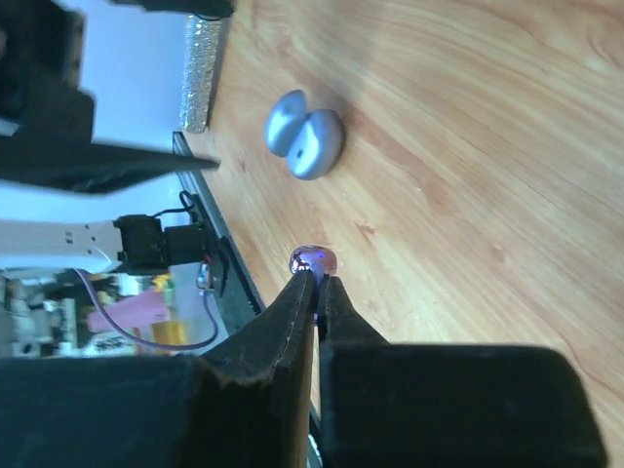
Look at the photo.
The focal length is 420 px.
width of the earbud at (x=303, y=134) in scene: 59 mm.
the earbud at (x=303, y=134) or the glittery cylinder at (x=203, y=29) nearer camera: The earbud.
